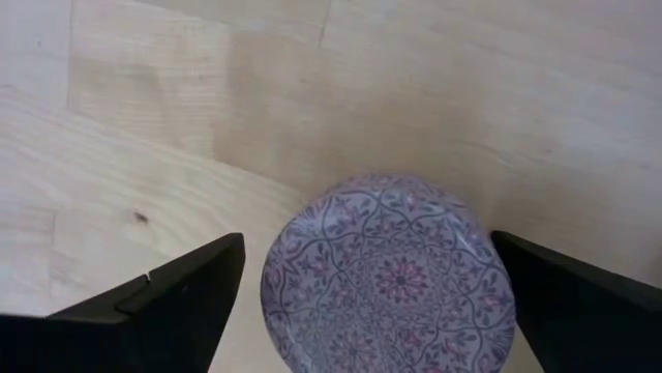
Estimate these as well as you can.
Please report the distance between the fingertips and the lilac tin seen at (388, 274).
31 mm
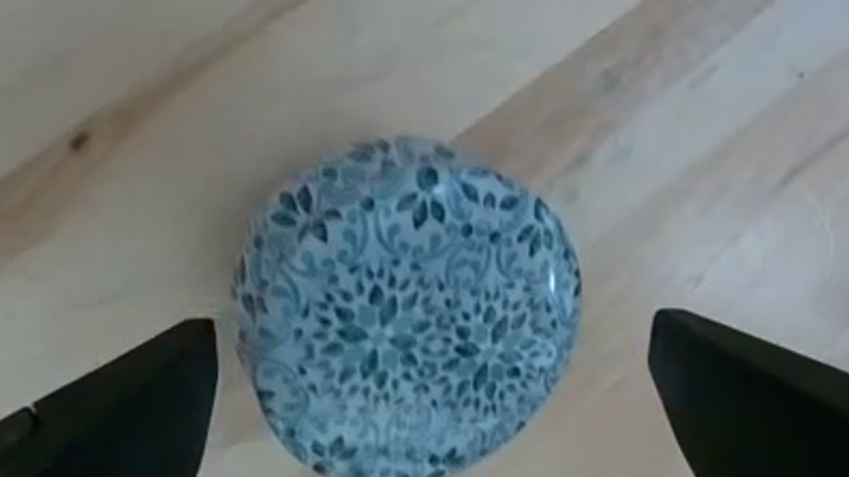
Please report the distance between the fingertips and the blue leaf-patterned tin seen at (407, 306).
9 mm
